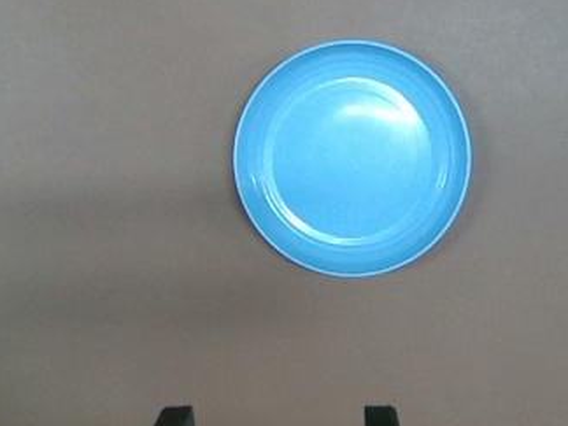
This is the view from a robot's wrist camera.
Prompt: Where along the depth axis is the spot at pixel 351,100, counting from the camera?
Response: ~57.2 centimeters

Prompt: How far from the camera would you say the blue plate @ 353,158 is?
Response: ~57.9 centimeters

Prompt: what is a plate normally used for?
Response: serving or eating food

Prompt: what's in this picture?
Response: a shiny round blue plate sits on a plain brownish-grey surface, with two dark gripper tips showing at the bottom edge.

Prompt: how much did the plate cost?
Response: i can't tell its price from the photo.

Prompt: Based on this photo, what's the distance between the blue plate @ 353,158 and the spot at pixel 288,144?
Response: ~5.7 centimeters

